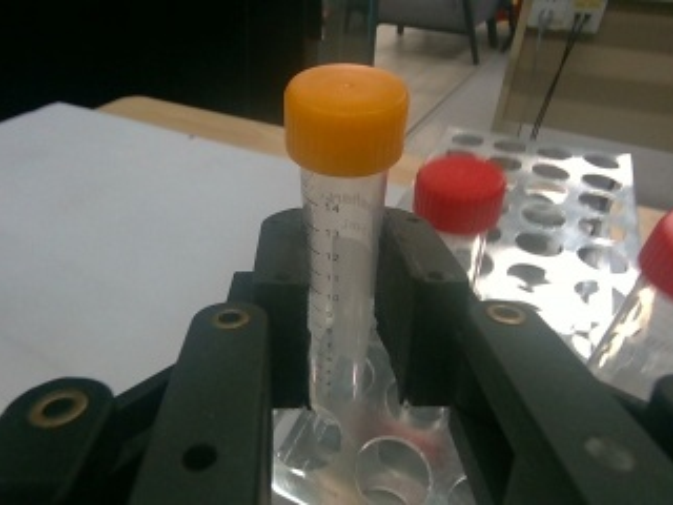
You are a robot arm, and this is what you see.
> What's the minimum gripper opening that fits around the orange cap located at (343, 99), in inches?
0.7 in
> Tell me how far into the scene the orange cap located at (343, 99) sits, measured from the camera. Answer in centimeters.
6.4 cm
